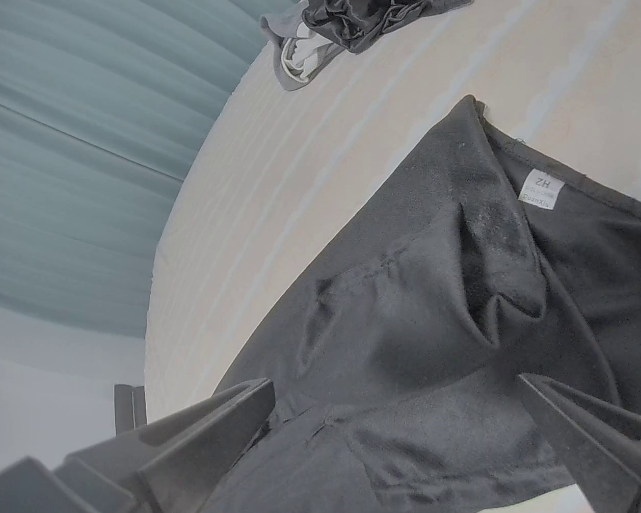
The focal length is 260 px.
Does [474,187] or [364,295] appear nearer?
[474,187]

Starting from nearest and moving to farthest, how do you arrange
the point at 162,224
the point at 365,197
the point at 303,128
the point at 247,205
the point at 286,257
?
1. the point at 365,197
2. the point at 286,257
3. the point at 303,128
4. the point at 247,205
5. the point at 162,224

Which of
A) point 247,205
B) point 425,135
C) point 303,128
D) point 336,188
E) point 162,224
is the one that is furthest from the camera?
point 162,224

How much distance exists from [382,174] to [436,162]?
0.061m

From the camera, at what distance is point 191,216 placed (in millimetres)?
782

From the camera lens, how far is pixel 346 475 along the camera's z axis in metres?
0.150

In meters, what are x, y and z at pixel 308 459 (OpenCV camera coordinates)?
(-0.018, 0.159, 0.183)

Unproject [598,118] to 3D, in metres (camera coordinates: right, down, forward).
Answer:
(0.146, -0.078, 0.081)

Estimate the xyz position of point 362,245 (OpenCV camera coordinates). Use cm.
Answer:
(2.9, -0.8, 18.1)

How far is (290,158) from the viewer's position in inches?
13.44

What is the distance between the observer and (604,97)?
77mm

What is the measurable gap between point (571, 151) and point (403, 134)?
129mm

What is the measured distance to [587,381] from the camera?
6.6cm

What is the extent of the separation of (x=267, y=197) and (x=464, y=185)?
280 mm

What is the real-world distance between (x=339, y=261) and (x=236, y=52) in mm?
1585

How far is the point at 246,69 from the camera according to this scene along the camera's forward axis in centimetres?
129.8

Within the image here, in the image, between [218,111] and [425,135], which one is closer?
[425,135]

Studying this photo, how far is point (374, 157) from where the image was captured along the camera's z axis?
215 mm

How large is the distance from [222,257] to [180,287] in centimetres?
31.1

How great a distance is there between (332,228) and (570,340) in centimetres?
19.2

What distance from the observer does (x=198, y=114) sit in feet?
4.541

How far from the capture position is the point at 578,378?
0.228 feet

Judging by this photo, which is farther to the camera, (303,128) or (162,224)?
(162,224)
